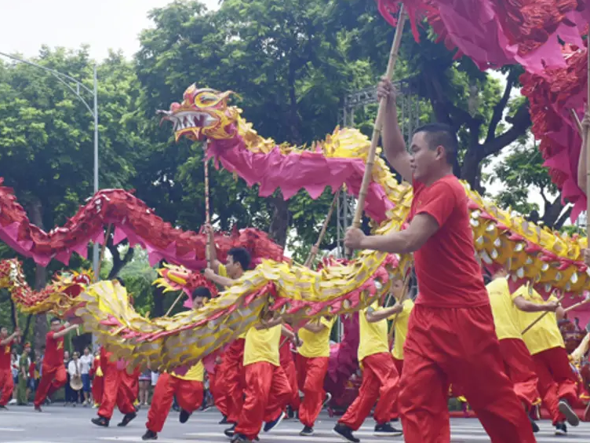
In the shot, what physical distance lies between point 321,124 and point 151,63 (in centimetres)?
431

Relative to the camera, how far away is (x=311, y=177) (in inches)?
518

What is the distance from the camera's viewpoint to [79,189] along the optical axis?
29840 millimetres

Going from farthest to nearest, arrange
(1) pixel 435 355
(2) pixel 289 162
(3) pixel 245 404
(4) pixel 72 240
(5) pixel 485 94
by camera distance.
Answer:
(5) pixel 485 94 → (4) pixel 72 240 → (2) pixel 289 162 → (3) pixel 245 404 → (1) pixel 435 355

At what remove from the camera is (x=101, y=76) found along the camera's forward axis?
32405 millimetres

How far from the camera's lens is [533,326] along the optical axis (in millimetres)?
11167

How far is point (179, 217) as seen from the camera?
29.4m

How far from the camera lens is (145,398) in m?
25.0

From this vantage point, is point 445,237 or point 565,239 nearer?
point 445,237

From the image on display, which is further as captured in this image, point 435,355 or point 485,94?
point 485,94

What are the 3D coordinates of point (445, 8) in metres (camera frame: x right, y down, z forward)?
(1.09, -1.55, 8.12)

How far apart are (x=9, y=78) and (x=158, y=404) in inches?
823

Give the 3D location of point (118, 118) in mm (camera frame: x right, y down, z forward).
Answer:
(-4781, -2769, 30421)

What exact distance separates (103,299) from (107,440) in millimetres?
2954

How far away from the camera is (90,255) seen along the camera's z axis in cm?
3214

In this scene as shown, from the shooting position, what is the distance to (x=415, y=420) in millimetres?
4969

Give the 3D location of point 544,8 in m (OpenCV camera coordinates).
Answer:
(1.96, -1.67, 8.77)

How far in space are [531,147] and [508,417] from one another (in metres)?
23.6

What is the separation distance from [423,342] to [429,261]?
37 cm

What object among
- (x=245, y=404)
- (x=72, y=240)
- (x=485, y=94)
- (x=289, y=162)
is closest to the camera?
(x=245, y=404)

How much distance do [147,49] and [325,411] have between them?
34.6 feet

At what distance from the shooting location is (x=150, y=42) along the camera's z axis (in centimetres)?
2562

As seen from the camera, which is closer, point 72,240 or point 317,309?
point 317,309
